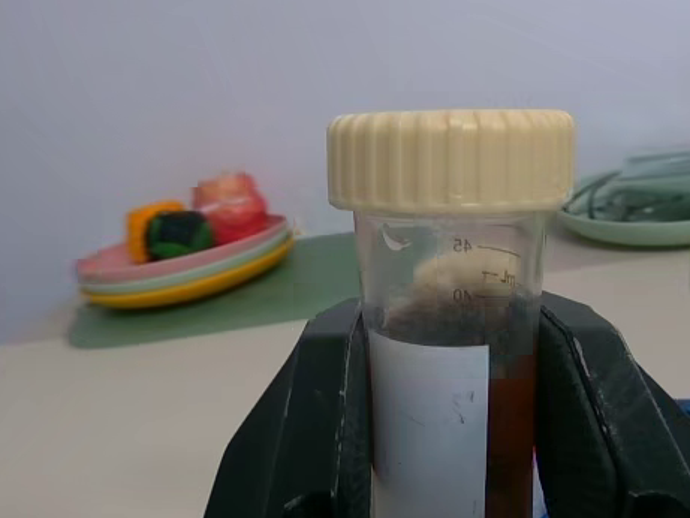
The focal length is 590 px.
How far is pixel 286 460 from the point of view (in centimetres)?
6.2

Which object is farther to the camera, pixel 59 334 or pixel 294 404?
pixel 59 334

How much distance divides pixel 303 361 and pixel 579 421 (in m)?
0.03

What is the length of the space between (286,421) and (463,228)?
0.100 feet

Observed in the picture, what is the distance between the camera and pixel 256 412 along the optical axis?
0.07 metres

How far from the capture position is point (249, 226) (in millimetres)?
573

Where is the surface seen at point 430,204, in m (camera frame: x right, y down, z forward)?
(0.010, -0.006, 0.069)

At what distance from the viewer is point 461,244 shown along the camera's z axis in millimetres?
72

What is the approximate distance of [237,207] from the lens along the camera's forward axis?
562 millimetres

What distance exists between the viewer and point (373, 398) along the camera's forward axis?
0.08 m

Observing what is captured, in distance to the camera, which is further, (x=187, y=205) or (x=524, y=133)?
(x=187, y=205)

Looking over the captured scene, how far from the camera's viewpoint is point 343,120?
7.5 cm

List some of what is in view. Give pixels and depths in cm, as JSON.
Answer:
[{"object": "dark brown tube", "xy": [446, 381], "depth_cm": 7.4}]

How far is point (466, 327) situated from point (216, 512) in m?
0.04

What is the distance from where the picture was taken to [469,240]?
7.1cm

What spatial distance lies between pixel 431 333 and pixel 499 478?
0.02m

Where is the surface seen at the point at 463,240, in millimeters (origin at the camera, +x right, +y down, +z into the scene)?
(14, -2, 72)
